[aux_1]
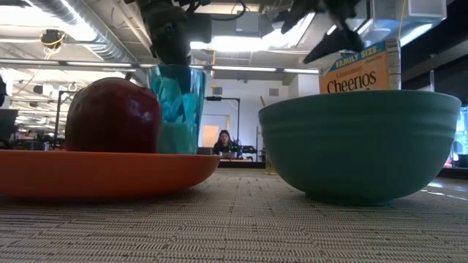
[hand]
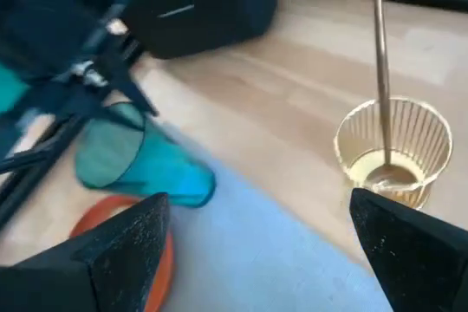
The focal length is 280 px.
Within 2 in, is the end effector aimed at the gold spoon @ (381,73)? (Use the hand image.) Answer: no
